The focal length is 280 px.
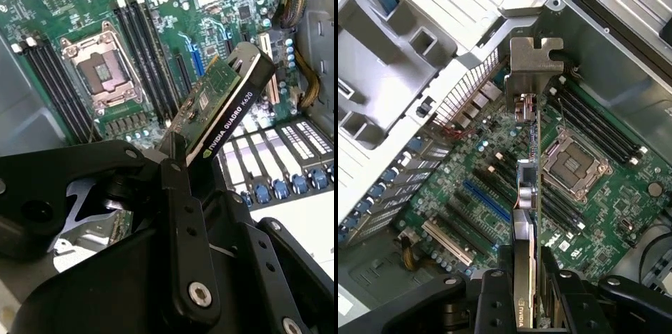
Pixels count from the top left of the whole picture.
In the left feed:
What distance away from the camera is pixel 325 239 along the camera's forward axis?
0.53m

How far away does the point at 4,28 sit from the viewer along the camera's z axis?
33.3 cm

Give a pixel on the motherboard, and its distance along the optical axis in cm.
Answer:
(52,12), 32.2 cm

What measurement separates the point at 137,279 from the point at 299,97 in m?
0.34

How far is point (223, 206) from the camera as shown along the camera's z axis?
0.12m

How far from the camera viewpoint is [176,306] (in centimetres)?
6.0

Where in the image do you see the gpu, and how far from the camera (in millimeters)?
(224, 102), 130 millimeters

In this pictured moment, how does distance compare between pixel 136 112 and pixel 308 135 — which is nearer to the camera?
pixel 308 135

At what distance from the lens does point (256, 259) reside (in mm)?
80

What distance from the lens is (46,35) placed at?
33.5cm

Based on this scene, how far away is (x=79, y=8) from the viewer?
320 millimetres

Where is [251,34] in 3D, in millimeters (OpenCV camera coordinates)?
(99, -157, 326)

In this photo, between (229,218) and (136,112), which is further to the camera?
(136,112)

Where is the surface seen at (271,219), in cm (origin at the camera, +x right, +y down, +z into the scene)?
(4.2, 2.1, 11.1)

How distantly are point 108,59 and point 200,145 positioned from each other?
25.7cm

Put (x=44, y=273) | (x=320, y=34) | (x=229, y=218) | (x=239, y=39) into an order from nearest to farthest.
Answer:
(x=44, y=273)
(x=229, y=218)
(x=320, y=34)
(x=239, y=39)

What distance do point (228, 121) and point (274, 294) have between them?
8.2 cm

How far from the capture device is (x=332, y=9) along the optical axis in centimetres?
24.0

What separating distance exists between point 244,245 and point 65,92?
0.34 metres
